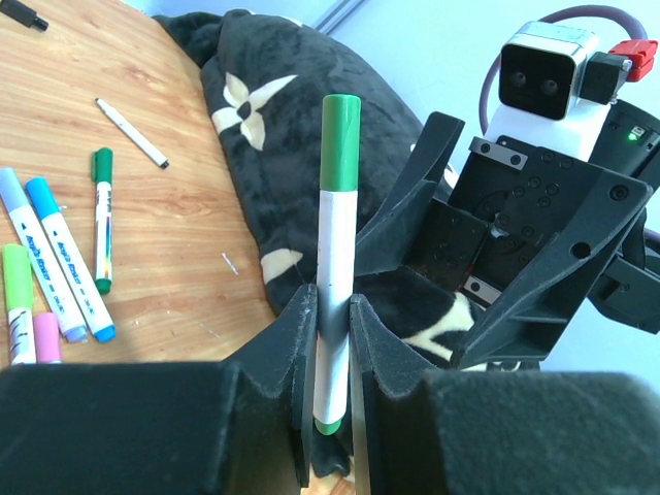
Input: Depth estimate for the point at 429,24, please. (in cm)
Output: 74.5 centimetres or so.
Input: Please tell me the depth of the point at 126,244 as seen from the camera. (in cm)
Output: 31.3 centimetres from the camera.
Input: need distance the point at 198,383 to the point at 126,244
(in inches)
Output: It's about 12.5 inches.
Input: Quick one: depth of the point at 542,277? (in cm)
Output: 18.3 centimetres, roughly.
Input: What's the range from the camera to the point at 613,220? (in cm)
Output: The depth is 18.5 centimetres.
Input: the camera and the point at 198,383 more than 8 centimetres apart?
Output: No
